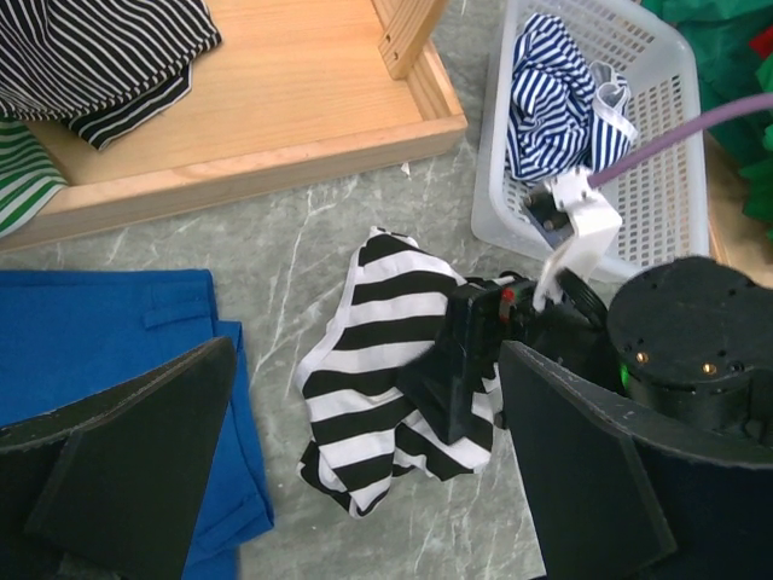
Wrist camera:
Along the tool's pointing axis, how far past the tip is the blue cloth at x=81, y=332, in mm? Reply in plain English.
About 106 mm, forward only.
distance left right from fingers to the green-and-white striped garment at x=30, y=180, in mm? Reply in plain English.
242 mm to the left or so.
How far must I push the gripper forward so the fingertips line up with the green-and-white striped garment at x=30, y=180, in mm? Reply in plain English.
Roughly 182 mm.
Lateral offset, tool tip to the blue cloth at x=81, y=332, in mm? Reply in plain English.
My estimate is 211 mm to the left.
